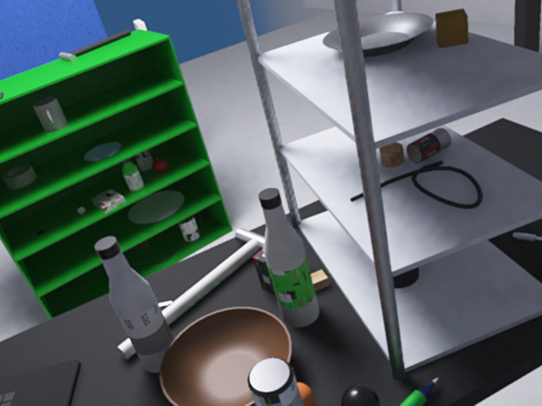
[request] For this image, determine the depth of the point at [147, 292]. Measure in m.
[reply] Estimated at 0.750 metres.
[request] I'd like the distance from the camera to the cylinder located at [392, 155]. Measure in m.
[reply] Maybe 0.794 metres.
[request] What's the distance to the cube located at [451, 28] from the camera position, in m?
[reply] It's roughly 0.685 metres from the lens.
